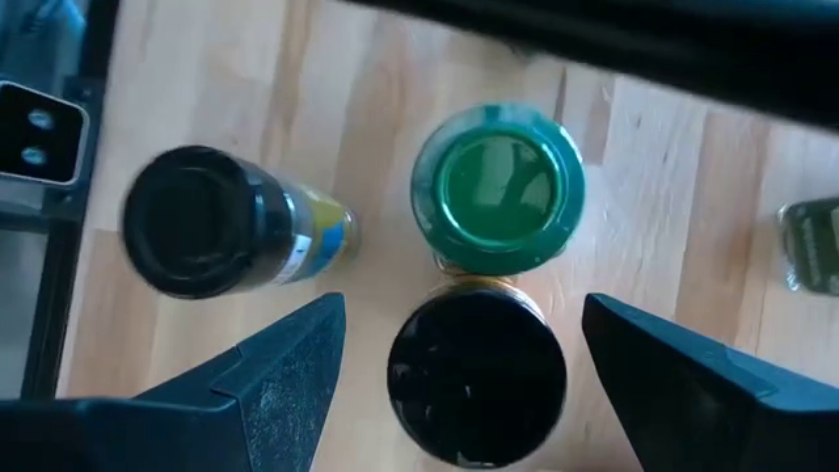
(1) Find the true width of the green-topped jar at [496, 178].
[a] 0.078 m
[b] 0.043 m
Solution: b
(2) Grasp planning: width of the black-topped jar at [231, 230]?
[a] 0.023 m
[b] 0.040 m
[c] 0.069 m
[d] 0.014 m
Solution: b
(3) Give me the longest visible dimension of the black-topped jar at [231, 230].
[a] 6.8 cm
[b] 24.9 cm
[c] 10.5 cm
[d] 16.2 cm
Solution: a
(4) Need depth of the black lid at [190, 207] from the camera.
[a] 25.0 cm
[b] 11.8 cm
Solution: b
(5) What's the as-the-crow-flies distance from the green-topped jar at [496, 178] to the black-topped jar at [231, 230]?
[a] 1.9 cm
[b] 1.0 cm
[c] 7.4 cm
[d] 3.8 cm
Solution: c
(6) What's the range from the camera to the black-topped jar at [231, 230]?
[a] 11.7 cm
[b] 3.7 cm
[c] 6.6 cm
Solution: a
